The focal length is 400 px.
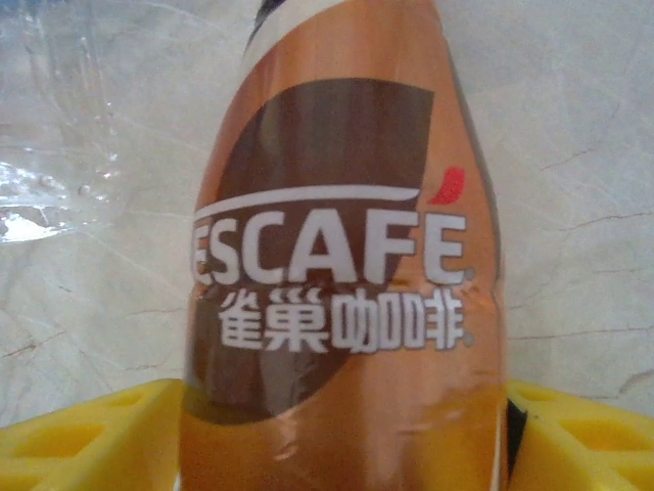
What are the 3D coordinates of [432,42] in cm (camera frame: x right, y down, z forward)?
(2.0, -3.7, 7.2)

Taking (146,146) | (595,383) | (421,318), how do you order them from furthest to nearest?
(146,146) > (595,383) > (421,318)

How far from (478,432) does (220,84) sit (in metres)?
0.10

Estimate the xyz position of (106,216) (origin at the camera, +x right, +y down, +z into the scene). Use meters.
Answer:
(-0.066, -0.009, 0.122)

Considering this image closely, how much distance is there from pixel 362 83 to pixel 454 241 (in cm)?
3.0

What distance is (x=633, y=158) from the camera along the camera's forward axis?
9.3 cm

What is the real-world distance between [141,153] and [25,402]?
92 mm

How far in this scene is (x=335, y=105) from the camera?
0.07 metres

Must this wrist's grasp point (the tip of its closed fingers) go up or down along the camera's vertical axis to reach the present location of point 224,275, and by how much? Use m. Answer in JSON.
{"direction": "up", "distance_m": 0.030}

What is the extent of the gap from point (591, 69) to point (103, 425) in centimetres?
12.7

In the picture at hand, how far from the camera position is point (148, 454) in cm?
7.5

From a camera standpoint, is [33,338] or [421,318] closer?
[421,318]

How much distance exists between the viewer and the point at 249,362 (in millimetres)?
64

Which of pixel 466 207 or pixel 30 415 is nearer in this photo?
pixel 466 207

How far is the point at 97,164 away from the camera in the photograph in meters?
0.12

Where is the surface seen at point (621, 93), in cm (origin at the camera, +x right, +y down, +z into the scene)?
(7.0, -3.6, 9.3)

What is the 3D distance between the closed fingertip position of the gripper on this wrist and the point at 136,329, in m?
0.07

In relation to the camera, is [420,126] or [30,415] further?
[30,415]

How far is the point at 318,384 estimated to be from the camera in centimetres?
6.0

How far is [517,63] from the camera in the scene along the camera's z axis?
0.319ft

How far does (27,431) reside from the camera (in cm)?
6.7

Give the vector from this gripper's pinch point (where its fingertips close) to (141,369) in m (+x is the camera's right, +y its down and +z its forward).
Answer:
(-0.057, 0.003, 0.030)

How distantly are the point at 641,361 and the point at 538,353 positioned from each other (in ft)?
0.07

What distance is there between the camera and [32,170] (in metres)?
0.13

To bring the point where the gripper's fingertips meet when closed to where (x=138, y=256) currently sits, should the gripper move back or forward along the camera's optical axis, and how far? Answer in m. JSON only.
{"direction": "forward", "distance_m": 0.028}

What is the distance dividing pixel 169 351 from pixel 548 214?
0.11 m

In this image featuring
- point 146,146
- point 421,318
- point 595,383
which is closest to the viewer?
point 421,318
